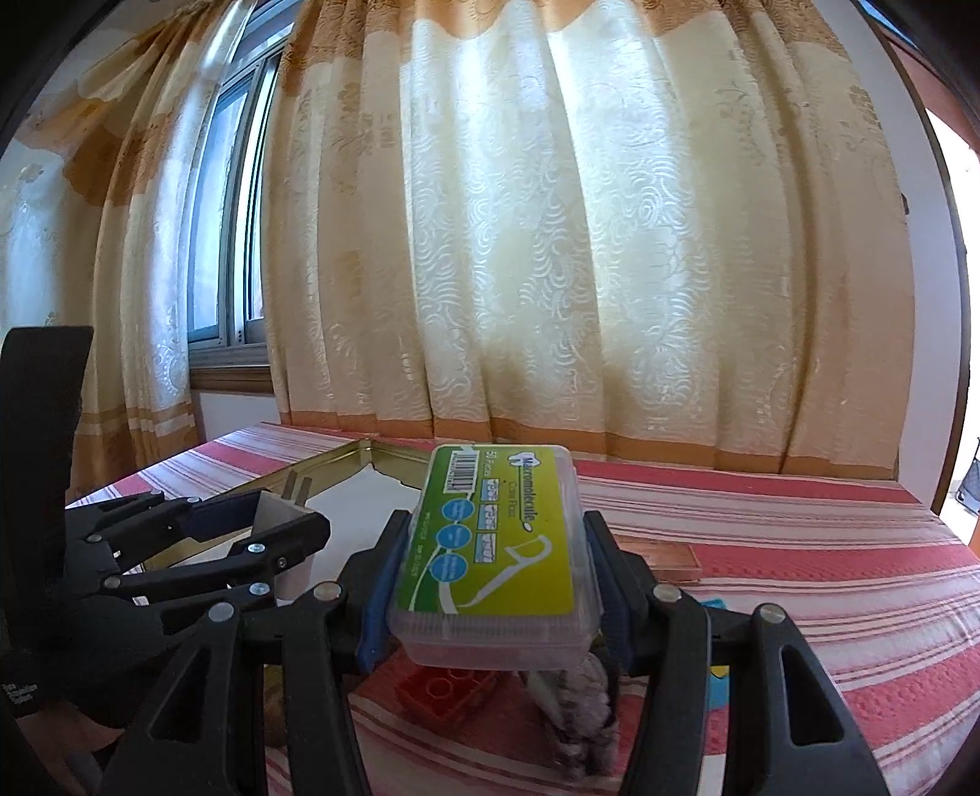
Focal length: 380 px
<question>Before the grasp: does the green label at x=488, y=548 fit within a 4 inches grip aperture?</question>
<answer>Yes</answer>
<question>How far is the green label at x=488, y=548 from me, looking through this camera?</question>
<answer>3.7 inches</answer>
